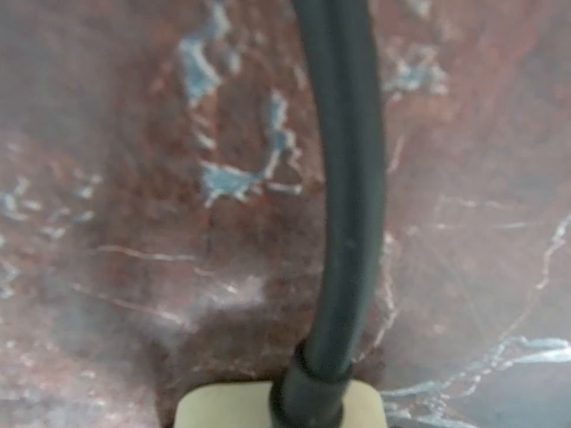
<question>Quick check: how far is the spot at (x=106, y=367) from the spot at (x=450, y=207)?
a. 5 in
b. 3 in</question>
<answer>b.</answer>
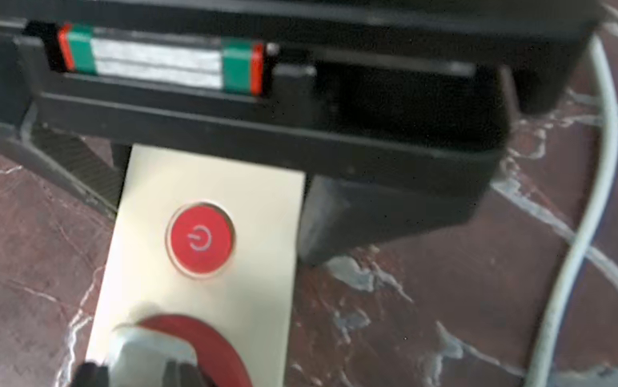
<question>Quick check: how far is the round red button at (x=201, y=240) from the spot at (x=523, y=135)?
a. 31 in
b. 4 in
c. 15 in
d. 8 in</question>
<answer>b.</answer>
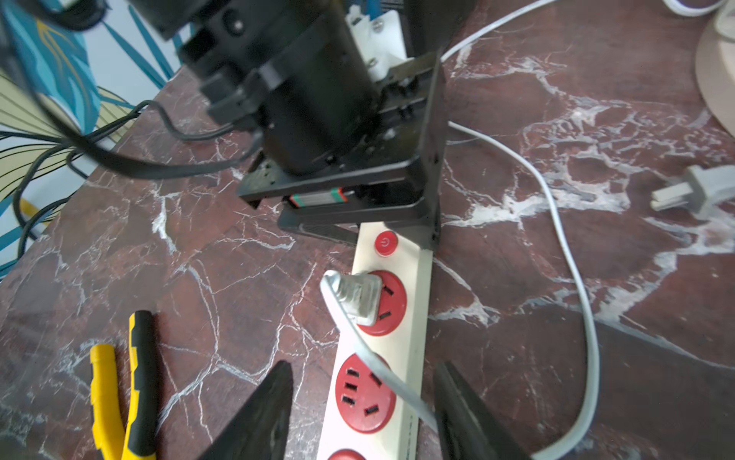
<question>Quick check: how far is the spot at (x=397, y=341) from the spot at (x=655, y=149)?
a. 4 in
b. 2 in
c. 8 in
d. 1 in</question>
<answer>c.</answer>
